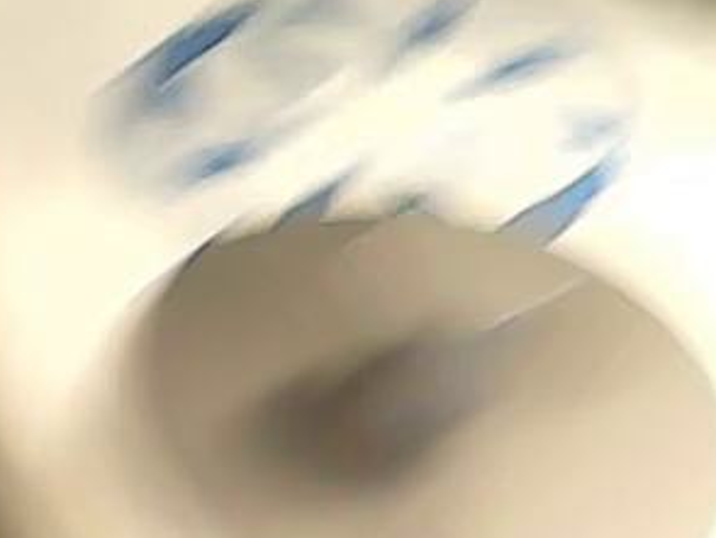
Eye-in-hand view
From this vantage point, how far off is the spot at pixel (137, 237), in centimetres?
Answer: That's 29.4 centimetres.
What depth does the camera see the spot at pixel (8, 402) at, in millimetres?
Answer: It's 267 millimetres away.
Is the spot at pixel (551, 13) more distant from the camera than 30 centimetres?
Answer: yep
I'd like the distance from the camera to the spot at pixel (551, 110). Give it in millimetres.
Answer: Maybe 335 millimetres.
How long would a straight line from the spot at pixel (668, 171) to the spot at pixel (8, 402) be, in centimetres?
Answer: I get 13.8 centimetres.
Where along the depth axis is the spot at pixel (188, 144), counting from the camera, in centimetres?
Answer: The spot at pixel (188, 144) sits about 31.6 centimetres away.
